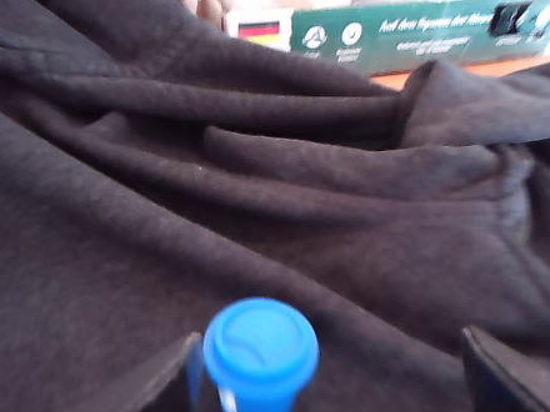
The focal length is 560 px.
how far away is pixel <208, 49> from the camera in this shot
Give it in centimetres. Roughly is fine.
38 cm

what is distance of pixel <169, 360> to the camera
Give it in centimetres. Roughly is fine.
11 cm

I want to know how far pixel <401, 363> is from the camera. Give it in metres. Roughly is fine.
0.23 m

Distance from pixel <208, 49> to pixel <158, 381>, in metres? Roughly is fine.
0.30 m

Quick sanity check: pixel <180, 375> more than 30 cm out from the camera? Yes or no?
No

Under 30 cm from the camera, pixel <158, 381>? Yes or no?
Yes

